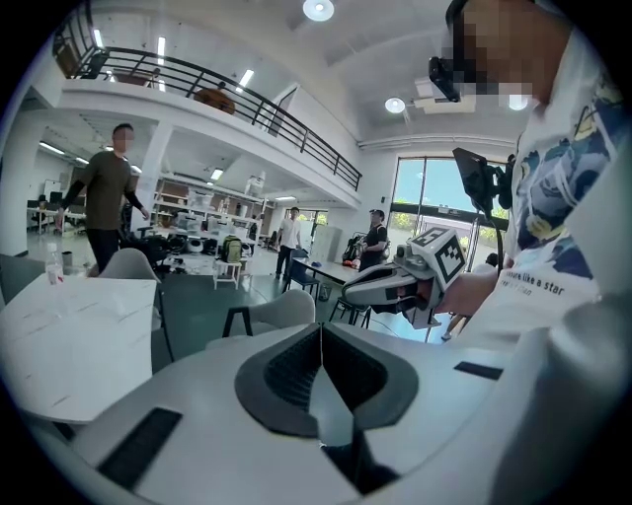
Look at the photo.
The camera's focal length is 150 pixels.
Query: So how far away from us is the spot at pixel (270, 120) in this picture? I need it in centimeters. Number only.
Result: 251.5
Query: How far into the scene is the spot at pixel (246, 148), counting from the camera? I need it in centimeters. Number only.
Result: 223.6
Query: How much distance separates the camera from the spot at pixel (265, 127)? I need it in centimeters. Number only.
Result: 260.7
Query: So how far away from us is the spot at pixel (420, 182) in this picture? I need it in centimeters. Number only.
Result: 399.0
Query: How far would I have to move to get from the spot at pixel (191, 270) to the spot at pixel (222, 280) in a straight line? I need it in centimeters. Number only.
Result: 82.5
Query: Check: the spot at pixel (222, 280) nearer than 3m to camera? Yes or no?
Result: yes
